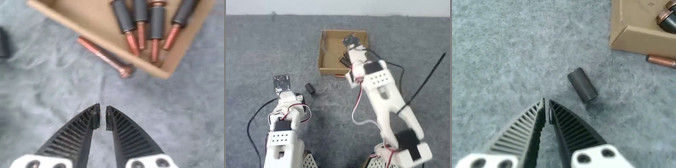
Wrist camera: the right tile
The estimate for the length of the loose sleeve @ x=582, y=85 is 3.4 centimeters.
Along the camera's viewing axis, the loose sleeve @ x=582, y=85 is 15.9 centimeters out.
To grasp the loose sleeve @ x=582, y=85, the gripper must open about 1.8 centimeters.
